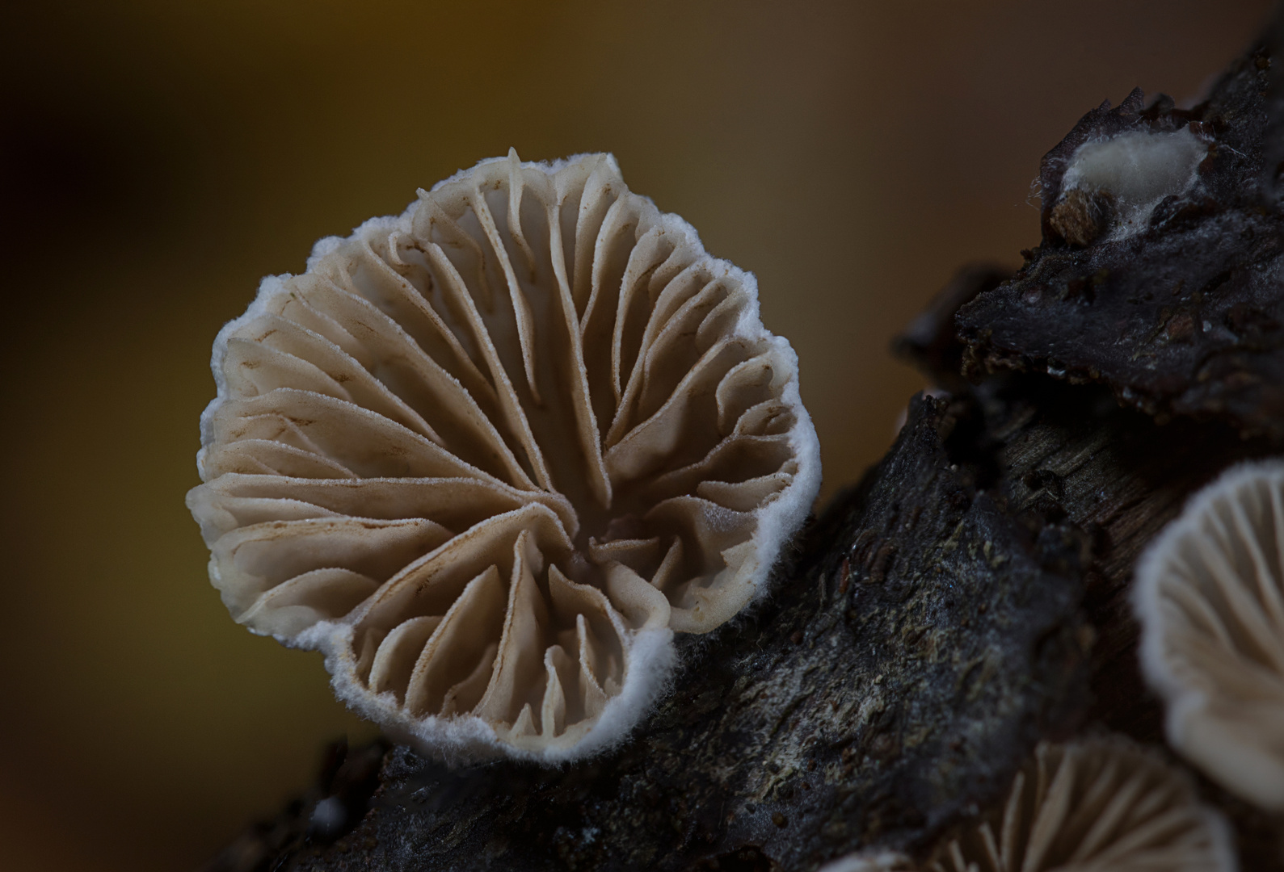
> How wide does the hand have to open to take the fan-shaped mushroom located at (501, 455)?
About 1.4cm.
> How far does the camera sit from the fan-shaped mushroom located at (501, 455)?
About 2.5cm.
